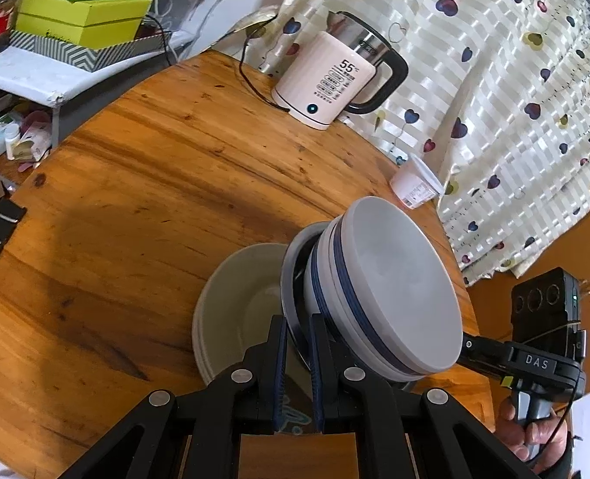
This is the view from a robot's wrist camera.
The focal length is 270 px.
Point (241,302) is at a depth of 6.9 inches.
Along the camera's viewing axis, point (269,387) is 2.8 inches out.
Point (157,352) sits 5.8 inches from the camera.
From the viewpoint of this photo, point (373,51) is 15.6 inches away.
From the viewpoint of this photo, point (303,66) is 16.8 inches away.
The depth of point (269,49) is 21.2 inches.
